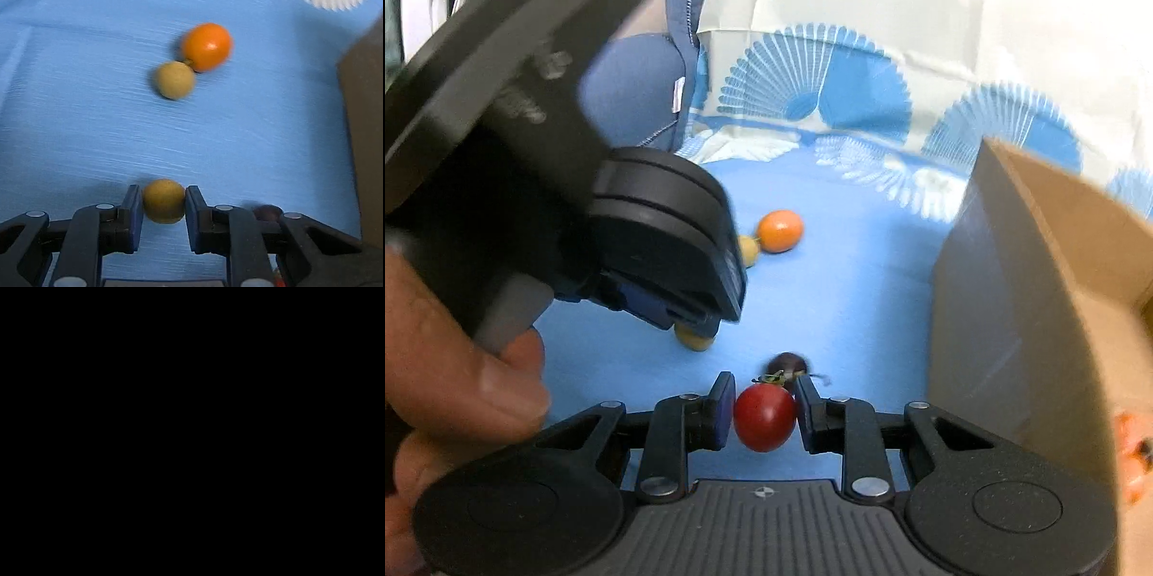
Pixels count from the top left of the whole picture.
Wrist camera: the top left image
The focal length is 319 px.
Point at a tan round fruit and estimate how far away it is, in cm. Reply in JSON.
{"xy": [164, 207], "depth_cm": 14.4}
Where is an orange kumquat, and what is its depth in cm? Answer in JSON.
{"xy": [206, 45], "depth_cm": 23.0}
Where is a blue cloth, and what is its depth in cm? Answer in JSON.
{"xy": [71, 129], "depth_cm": 20.8}
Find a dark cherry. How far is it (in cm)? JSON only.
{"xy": [265, 211], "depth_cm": 18.9}
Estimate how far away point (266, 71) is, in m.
0.26
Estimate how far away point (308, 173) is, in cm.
22.6
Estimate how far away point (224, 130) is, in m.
0.23
